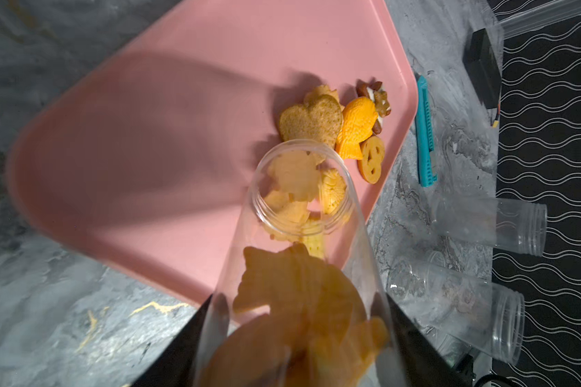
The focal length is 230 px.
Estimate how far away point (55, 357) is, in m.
0.111
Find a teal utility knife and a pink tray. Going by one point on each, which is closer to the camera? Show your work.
Teal utility knife: at (424, 128), depth ≈ 31.8 cm
Pink tray: at (135, 159), depth ≈ 12.5 cm
Comparison: 12.5 < 31.8
Closer: pink tray
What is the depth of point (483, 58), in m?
0.413
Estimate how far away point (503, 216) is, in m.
0.310
